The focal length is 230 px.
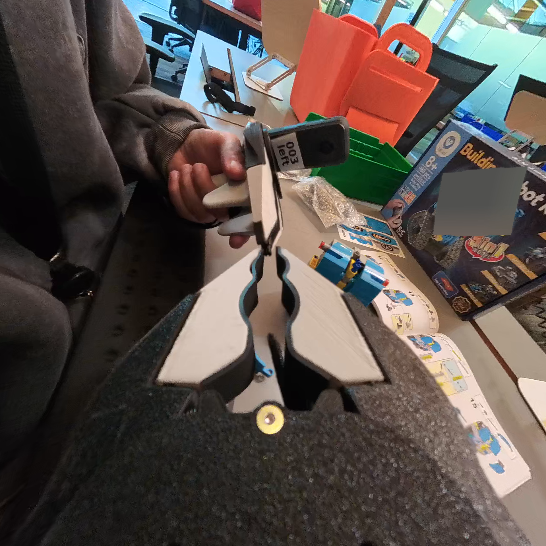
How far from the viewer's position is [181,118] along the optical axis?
0.27 meters

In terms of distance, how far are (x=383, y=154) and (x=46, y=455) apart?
2.917 feet

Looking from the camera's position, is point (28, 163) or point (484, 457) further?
point (484, 457)

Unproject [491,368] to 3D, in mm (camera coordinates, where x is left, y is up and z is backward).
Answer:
(-361, -158, -378)

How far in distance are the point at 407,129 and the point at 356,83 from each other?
0.68 meters

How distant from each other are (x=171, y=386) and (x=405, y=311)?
14.97 inches

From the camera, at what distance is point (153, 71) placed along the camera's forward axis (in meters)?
1.11

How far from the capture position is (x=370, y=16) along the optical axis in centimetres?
478.5

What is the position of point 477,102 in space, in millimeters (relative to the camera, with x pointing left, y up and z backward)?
(-3276, 2742, -3678)

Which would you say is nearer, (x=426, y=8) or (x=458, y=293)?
(x=458, y=293)

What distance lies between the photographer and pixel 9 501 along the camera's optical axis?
0.453 ft

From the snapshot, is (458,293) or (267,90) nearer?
(458,293)

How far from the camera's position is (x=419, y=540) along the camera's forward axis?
3.7 cm

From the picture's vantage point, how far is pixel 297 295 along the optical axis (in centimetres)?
9.4

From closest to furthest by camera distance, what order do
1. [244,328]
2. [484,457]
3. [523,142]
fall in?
1. [244,328]
2. [484,457]
3. [523,142]

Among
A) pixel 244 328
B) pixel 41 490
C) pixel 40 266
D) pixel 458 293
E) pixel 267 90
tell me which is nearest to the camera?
pixel 244 328

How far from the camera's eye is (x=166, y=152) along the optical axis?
25.9 cm

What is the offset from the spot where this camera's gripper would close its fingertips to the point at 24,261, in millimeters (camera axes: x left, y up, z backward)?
(167, -8, -2)

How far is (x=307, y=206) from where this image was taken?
49.7 cm

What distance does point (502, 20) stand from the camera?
142.28 inches

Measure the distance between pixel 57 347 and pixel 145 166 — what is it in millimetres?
211

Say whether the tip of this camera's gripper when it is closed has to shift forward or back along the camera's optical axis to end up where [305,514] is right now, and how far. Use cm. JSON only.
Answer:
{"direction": "back", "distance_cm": 11.3}

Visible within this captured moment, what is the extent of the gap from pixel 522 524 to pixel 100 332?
1.513 ft

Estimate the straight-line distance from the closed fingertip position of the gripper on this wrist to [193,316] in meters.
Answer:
0.08

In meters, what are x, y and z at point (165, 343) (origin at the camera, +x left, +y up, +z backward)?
(0.035, -0.023, -0.074)

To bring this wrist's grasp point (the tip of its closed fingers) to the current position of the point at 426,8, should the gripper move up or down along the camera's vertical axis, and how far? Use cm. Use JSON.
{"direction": "up", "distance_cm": 517.4}

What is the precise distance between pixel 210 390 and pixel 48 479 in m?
0.17
